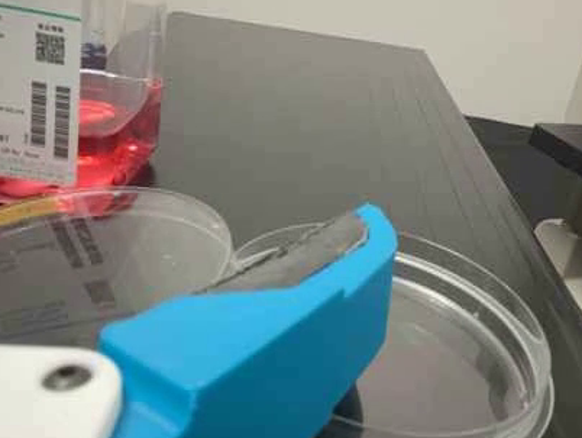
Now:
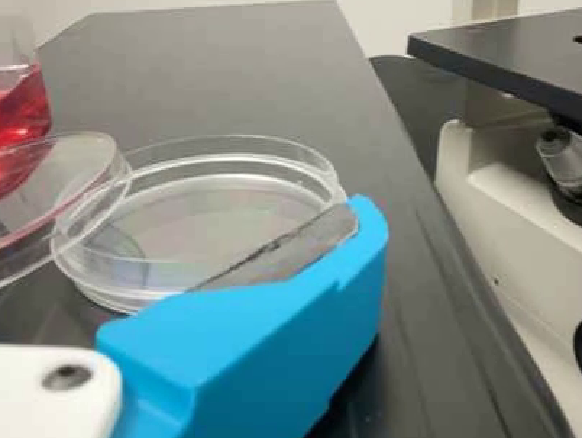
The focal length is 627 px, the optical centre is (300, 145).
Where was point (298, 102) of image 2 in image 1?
[411, 172]
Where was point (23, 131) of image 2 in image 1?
[135, 148]
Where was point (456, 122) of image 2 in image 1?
[558, 223]
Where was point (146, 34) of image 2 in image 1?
[235, 48]
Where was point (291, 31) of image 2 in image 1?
[385, 78]
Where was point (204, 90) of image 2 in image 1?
[306, 133]
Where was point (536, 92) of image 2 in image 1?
out of view
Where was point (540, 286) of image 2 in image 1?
out of view
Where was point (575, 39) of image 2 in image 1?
out of view
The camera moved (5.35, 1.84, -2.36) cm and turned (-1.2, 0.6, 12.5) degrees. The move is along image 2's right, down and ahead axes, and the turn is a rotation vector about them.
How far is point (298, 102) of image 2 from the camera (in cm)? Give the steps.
Match in image 1: (411, 172)
Lens distortion: small
With the camera's turn undone = (411, 172) rotated by (1.2, -0.6, -12.5) degrees = (406, 135)
Parallax in x = 406 − 298 = 108 px
Pixels from centre = 406 − 300 = 106 px
Depth = (focal length × move right − pixels from centre × move ahead) ÷ parallax = (627 × 5.35 − 106 × (-2.36)) ÷ 108 = (3354.45 − (-250.16)) ÷ 108 = 3604.61 ÷ 108 = 33.4 cm
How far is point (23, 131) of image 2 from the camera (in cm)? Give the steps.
Match in image 1: (135, 148)
Lens distortion: small
With the camera's turn undone = (135, 148) rotated by (1.2, -0.6, -12.5) degrees = (131, 171)
Parallax in x = 131 − 23 = 108 px
Pixels from centre = 131 − 300 = -169 px
Depth = (focal length × move right − pixels from centre × move ahead) ÷ parallax = (627 × 5.35 − (-169) × (-2.36)) ÷ 108 = (3354.45 − 398.84) ÷ 108 = 2955.61 ÷ 108 = 27.4 cm
